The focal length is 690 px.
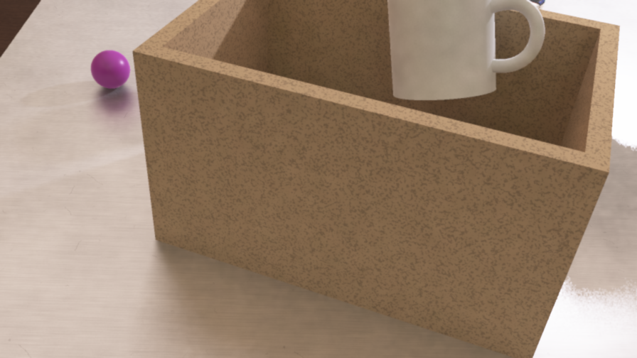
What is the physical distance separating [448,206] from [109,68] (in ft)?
1.379

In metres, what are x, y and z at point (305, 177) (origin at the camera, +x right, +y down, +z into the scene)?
(-0.009, -0.001, 0.457)

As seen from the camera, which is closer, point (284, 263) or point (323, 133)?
point (323, 133)

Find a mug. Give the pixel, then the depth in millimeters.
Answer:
[453,46], 486 millimeters

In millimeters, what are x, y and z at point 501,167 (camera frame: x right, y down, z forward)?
(106, -6, 398)

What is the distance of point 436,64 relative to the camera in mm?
491

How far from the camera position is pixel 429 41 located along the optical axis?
48.8cm

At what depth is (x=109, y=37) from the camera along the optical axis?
0.814 meters

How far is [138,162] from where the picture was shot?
0.631 metres

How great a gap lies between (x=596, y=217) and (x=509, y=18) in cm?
20.1

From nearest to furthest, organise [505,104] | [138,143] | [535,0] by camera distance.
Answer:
1. [505,104]
2. [138,143]
3. [535,0]

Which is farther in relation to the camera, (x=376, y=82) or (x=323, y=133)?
(x=376, y=82)

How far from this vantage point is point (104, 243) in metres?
0.547

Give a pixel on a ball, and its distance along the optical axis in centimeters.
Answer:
(110,69), 69.9 centimeters

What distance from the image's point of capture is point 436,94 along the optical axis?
19.57 inches

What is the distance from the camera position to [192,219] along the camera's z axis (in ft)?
1.715

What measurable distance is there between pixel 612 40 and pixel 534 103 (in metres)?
0.086

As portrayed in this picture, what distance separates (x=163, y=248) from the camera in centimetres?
54.7

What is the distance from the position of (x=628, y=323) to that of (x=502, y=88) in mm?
208
